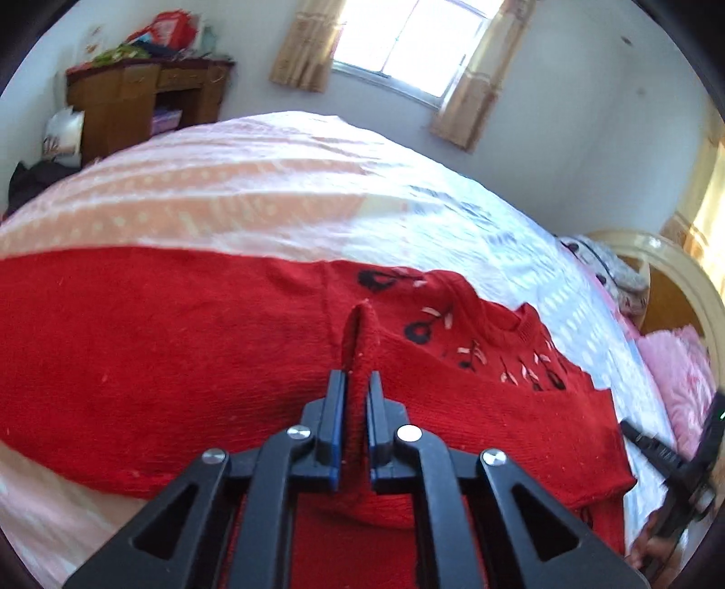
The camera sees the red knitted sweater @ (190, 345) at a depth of 11.9 cm.
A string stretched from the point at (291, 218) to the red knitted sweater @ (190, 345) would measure 15.4 cm.
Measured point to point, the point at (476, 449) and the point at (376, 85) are 208.7 cm apart.
